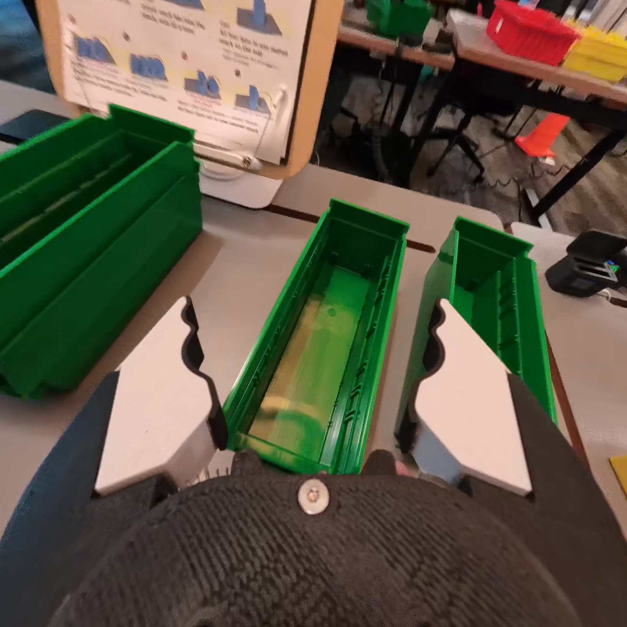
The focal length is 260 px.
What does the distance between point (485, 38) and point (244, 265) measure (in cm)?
176.0

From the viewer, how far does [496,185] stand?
209.8 cm

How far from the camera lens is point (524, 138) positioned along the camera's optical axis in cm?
251.2

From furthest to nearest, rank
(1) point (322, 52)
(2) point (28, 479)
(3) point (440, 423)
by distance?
(1) point (322, 52), (2) point (28, 479), (3) point (440, 423)

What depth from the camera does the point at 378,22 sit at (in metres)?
1.203

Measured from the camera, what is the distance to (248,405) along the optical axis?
0.244m

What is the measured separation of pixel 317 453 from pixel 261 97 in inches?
16.32

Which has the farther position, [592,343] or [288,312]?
[592,343]

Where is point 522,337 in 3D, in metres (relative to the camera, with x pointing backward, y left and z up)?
(-0.287, -0.228, -0.026)

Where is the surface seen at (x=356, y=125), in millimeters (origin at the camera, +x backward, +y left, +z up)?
(-2023, -328, 1443)

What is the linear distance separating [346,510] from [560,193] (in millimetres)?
2576

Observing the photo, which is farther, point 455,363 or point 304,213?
point 304,213

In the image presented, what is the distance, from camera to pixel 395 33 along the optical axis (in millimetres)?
1184

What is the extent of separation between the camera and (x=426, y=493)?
0.050 meters

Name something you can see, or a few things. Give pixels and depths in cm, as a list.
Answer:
- end bin (508, 305): 33.1 cm

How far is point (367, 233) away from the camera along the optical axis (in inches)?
13.75

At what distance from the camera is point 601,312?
460mm

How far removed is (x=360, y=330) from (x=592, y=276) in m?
0.416
